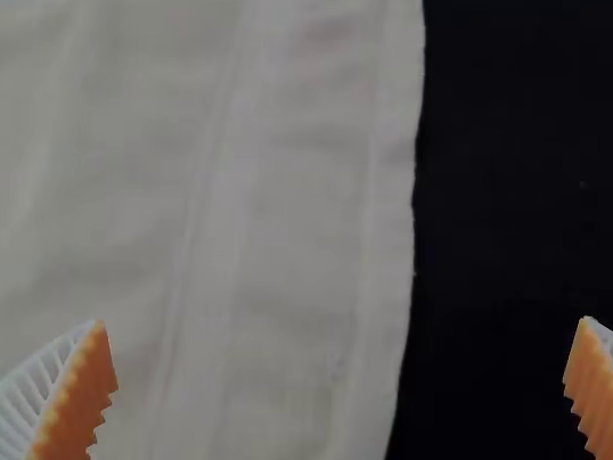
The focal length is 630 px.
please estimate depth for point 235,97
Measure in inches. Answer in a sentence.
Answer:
The camera is separated from point 235,97 by 10.9 inches.
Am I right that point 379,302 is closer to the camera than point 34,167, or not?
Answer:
Yes
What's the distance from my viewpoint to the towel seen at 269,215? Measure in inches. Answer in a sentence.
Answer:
Looking through the camera, the towel seen at 269,215 is about 9.6 inches away.
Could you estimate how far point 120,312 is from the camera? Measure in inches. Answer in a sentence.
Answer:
The camera sees point 120,312 at a depth of 9.2 inches.
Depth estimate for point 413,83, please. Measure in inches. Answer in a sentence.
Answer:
Point 413,83 lies at roughly 10.5 inches from the camera.
